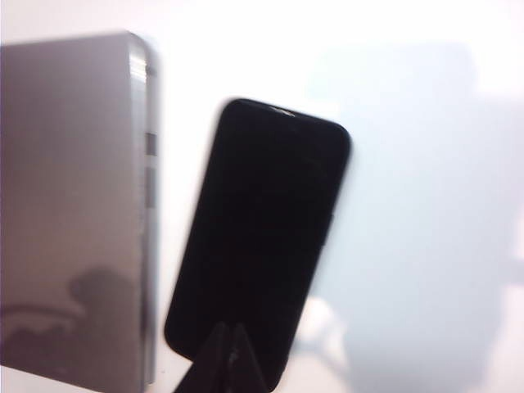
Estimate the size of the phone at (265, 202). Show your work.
Actual size ≈ 13.1 cm
Opposite edges: (232, 324), (291, 111)
Size in pixels = √((291 − 232)² + (324 − 111)²) = 221 px
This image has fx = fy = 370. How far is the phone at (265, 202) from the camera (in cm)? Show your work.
Distance from the camera = focal length × actual size ÷ size in pixels = 370 × 13.1 ÷ 221 = 21.9 cm
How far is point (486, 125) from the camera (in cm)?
18.7
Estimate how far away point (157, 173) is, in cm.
24.3
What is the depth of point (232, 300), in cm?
22.6
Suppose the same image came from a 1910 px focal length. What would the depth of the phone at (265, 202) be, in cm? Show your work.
Distance from the camera = focal length × actual size ÷ size in pixels = 1910 × 13.1 ÷ 221 = 113.2 cm
